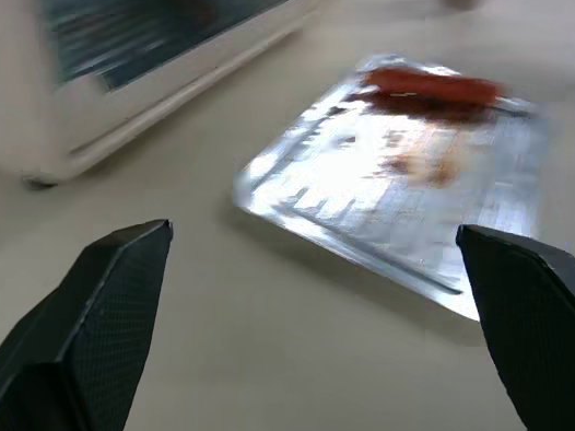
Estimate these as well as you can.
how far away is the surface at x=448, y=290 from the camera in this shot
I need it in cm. 17.6
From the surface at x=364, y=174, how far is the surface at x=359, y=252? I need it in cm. 5.9
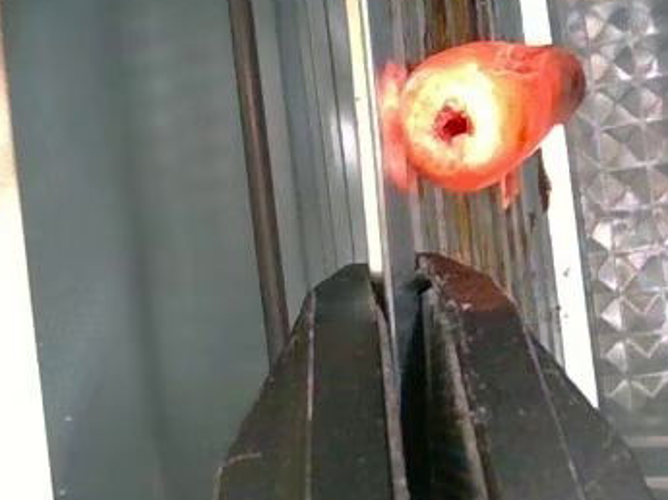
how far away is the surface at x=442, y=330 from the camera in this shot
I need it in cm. 7.7
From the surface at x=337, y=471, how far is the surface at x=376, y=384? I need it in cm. 1.0
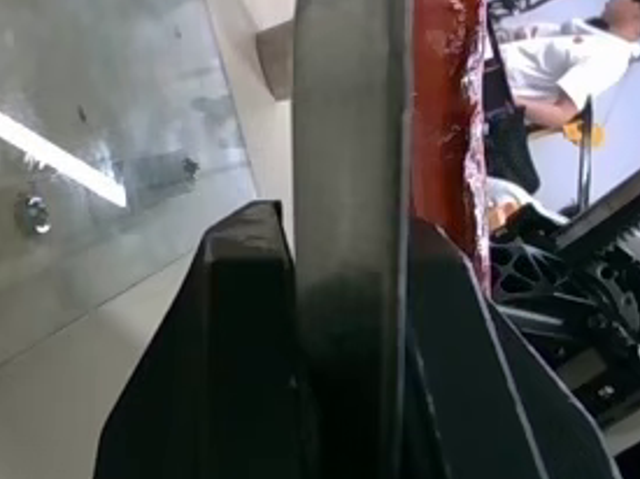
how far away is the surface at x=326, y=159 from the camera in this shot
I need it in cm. 6.4
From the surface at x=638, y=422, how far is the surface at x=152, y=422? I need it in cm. 17.9
